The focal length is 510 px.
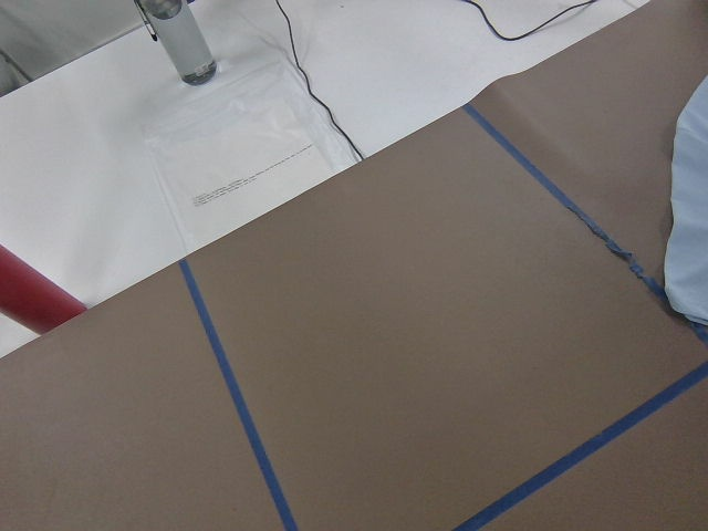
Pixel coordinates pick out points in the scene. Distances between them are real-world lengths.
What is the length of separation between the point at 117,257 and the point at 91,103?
0.377 metres

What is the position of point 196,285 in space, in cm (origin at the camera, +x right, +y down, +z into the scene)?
(-18.1, 2.0, 59.0)

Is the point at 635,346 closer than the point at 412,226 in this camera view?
Yes

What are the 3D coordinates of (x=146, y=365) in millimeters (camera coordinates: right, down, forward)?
(-222, 104, 549)

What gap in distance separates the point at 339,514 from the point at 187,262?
329mm

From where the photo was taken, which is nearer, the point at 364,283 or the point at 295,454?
the point at 295,454

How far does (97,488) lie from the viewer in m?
0.493

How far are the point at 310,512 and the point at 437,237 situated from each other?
0.304 m

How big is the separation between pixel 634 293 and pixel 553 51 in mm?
504

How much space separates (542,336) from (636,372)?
0.085 metres

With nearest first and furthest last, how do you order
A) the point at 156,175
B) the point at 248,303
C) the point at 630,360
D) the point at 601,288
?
the point at 630,360
the point at 601,288
the point at 248,303
the point at 156,175

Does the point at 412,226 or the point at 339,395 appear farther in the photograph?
the point at 412,226

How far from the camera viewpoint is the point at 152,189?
2.698 feet

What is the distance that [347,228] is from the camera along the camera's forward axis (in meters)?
0.594

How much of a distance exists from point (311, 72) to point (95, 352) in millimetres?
586

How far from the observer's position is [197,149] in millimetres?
849

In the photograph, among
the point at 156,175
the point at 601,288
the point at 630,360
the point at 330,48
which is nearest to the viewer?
the point at 630,360

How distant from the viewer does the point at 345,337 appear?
0.527 metres

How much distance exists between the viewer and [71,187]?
2.811ft

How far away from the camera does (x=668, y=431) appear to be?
43.3 centimetres

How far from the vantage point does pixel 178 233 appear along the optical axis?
2.515 feet

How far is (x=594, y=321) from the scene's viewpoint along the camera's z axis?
49.2 cm

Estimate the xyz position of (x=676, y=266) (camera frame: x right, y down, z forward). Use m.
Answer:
(0.315, -0.002, 0.502)
